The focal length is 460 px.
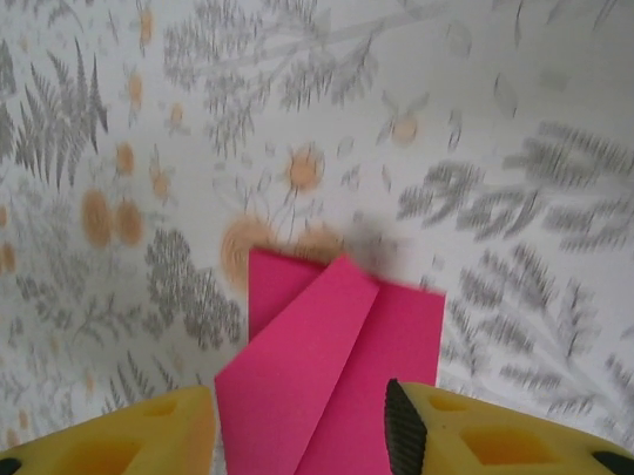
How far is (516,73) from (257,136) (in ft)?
0.362

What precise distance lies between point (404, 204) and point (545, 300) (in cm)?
5.6

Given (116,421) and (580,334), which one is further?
(580,334)

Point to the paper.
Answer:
[328, 382]

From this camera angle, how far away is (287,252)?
206 mm

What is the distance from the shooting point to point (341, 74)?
6.99 inches

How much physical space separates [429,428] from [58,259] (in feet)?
1.164

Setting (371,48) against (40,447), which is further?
(371,48)

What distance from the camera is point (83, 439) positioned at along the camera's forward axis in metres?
0.068

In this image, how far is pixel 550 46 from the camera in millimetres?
135

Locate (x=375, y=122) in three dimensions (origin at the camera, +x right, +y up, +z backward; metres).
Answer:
(0.022, 0.043, -0.172)

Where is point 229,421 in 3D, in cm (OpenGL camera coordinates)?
(-4.2, -8.7, -21.7)

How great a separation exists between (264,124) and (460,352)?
0.407 ft

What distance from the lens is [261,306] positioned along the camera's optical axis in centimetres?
21.6

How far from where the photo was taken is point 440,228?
0.162 m

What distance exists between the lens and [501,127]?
146 mm

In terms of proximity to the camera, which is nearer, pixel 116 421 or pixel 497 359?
pixel 116 421

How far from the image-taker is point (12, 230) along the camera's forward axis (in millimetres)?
399
